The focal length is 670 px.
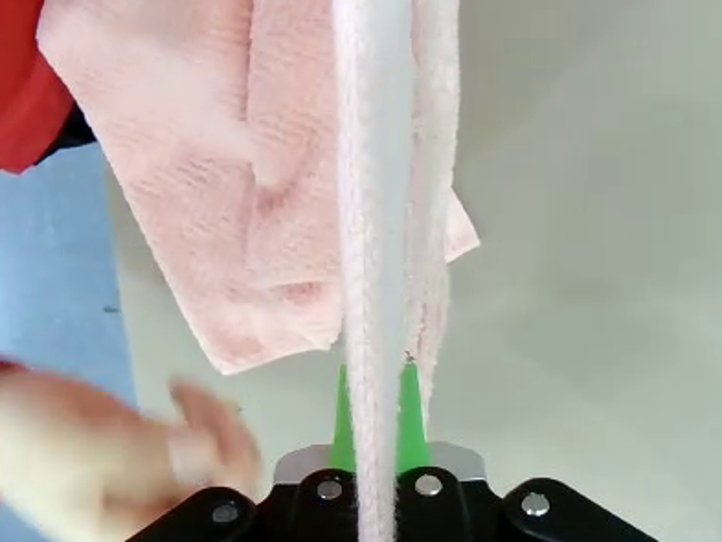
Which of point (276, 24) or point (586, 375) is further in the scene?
point (586, 375)

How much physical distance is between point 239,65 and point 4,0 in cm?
19.5

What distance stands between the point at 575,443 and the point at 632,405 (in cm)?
5.8

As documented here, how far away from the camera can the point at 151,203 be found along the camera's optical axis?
21.25 inches

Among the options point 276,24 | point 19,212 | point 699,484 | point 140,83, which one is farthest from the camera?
point 19,212

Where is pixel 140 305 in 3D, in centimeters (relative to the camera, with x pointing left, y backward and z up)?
(19.8, -58.0, -3.3)

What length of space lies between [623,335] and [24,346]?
188.0 centimetres

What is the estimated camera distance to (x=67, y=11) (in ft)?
1.449

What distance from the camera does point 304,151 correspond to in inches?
18.77

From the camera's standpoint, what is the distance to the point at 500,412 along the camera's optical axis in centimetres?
52.8

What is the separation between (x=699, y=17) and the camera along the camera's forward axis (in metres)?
0.388

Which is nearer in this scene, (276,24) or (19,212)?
(276,24)

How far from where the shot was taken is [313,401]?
0.568 metres

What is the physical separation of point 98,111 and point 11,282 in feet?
5.157

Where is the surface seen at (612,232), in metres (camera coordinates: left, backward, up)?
(-0.181, -0.456, 0.026)

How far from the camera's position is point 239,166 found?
0.505m

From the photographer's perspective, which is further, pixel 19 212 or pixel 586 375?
pixel 19 212

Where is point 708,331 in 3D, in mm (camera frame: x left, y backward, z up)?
(-264, -462, -50)

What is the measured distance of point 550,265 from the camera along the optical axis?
476 mm

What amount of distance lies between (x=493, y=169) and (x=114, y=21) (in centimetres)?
29.2

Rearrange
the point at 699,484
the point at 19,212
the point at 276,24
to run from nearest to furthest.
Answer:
the point at 276,24, the point at 699,484, the point at 19,212

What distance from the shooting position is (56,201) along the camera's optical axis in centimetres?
166.4

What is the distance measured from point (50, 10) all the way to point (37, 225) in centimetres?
142.3
